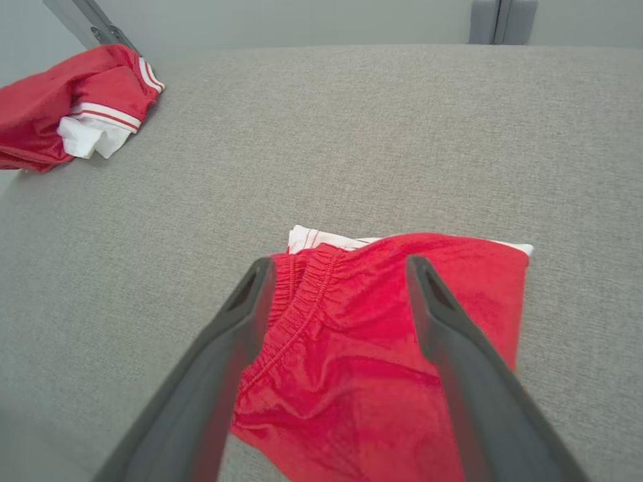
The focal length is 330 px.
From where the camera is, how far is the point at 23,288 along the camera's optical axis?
1.176 ft

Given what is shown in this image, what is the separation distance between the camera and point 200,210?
0.320m

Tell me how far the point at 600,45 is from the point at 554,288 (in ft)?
2.033

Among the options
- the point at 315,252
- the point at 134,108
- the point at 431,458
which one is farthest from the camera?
the point at 134,108

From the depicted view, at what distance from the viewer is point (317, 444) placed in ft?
0.580

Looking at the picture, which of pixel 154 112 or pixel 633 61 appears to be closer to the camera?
pixel 633 61

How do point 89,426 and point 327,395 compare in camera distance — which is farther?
point 89,426

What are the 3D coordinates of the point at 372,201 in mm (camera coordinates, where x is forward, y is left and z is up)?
(272, -42, 33)

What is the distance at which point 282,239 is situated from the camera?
279 mm

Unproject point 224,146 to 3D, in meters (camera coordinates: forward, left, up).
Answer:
(0.350, 0.103, 0.100)

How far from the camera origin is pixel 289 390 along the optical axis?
0.192 metres

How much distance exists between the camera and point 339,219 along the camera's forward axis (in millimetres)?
272

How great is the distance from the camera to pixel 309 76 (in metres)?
0.375

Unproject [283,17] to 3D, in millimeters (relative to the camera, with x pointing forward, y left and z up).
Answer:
(735, 86, 505)

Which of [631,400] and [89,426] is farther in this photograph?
[89,426]

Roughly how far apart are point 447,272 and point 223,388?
0.155 m

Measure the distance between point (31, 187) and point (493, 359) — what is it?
57.2 cm

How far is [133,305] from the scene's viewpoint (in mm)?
301

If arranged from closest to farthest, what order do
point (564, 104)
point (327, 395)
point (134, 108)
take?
point (327, 395) < point (564, 104) < point (134, 108)

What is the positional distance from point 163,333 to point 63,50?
898 millimetres

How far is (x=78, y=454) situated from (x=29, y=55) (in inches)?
34.77

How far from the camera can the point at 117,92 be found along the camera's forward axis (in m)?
0.399

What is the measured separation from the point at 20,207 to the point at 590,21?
923 mm
